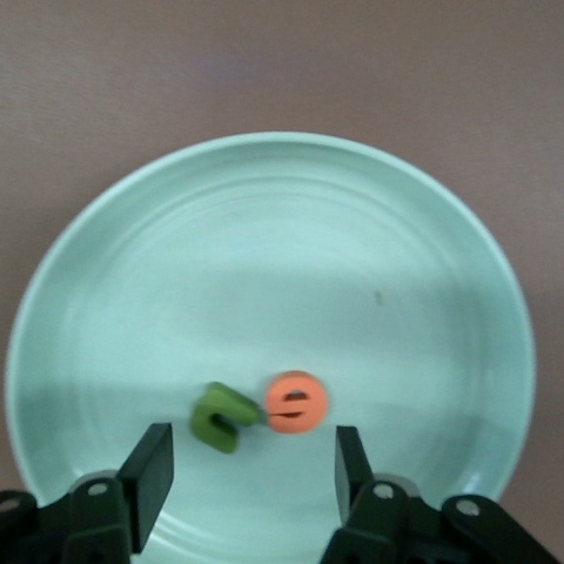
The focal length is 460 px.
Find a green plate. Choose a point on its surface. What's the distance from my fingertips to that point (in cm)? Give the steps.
Where the fingertips would meet: at (256, 449), depth ≈ 16.4 cm
Green plate: at (260, 235), depth ≈ 18.0 cm
Ahead = object depth − fingertip depth = 18.0 − 16.4 = 1.6 cm
Right of the fingertips ≈ 0.1 cm
Down from the fingertips ≈ -7.9 cm
Straight-line distance = √(ahead² + right² + down²) = √(1.6² + 0.1² + (-7.9)²) = 8.1 cm
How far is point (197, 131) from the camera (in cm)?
17.6
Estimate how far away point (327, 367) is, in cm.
19.4
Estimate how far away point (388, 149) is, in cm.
18.4
